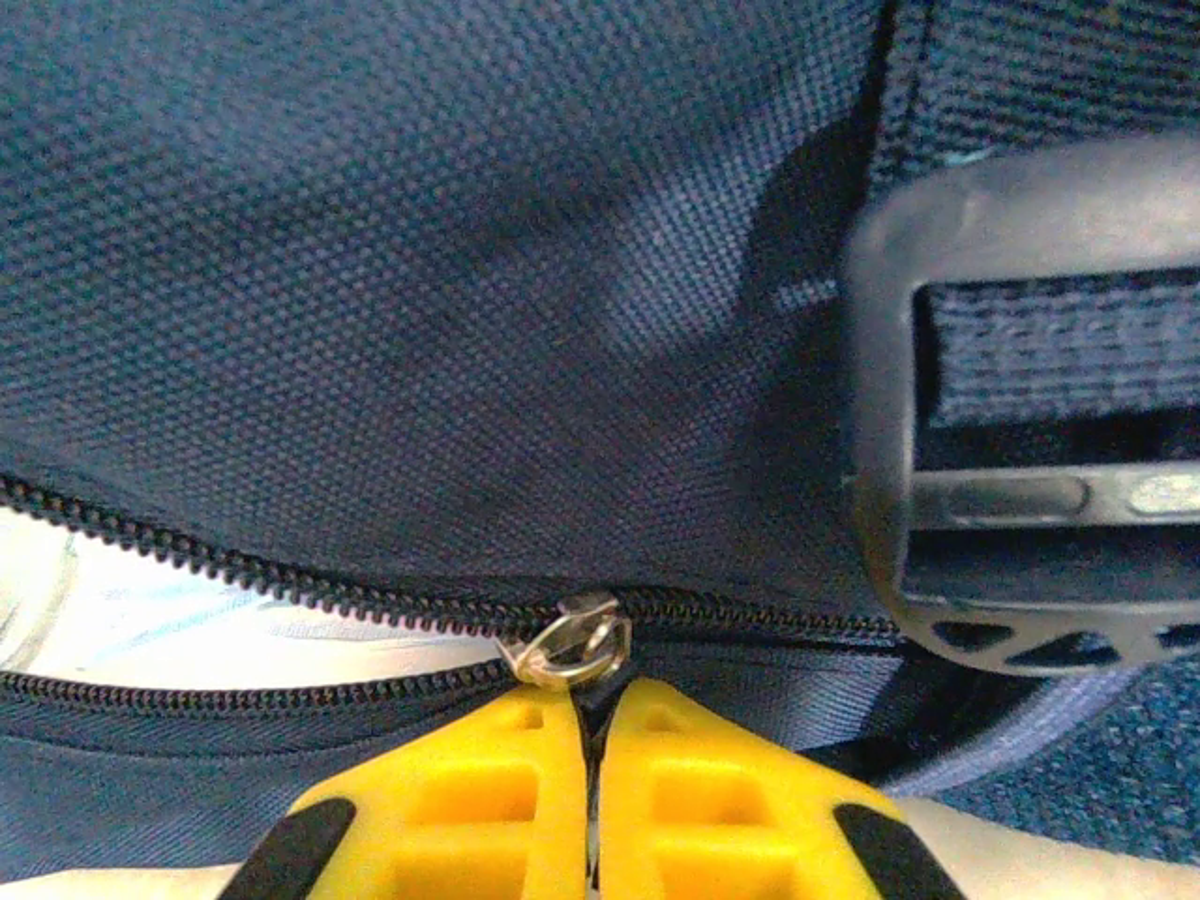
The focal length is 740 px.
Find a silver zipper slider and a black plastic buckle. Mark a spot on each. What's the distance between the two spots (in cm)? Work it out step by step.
Silver zipper slider: at (567, 644), depth ≈ 8.8 cm
Black plastic buckle: at (884, 375), depth ≈ 5.5 cm
Gap in the image plane ≈ 3.7 cm
Depth gap = 8.8 − 5.5 = 3.3 cm
Straight-line distance = √(gap in the image plane² + depth gap²) = √(3.7² + 3.3²) = 5.0 cm
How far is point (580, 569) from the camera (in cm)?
8.6
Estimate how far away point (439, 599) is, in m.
0.087
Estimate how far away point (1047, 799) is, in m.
0.098
